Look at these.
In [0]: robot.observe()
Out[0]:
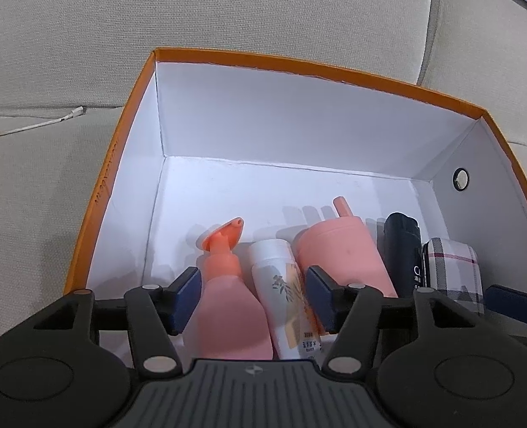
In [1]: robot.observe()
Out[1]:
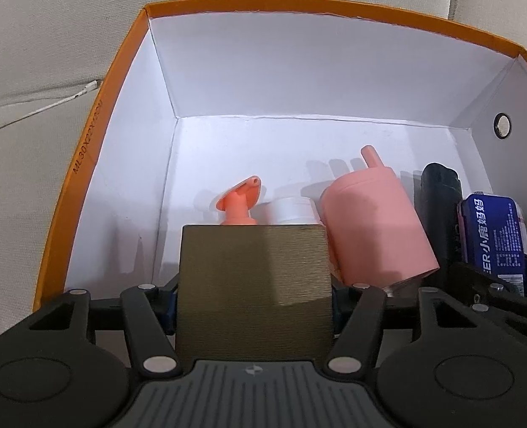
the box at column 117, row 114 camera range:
5.6 inches
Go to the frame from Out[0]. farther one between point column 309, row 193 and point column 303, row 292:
point column 309, row 193
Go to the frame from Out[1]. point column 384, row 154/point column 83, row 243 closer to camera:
point column 83, row 243
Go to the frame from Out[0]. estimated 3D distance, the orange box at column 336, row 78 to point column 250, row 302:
6.5 inches
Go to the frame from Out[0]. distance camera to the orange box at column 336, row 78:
8.2 inches
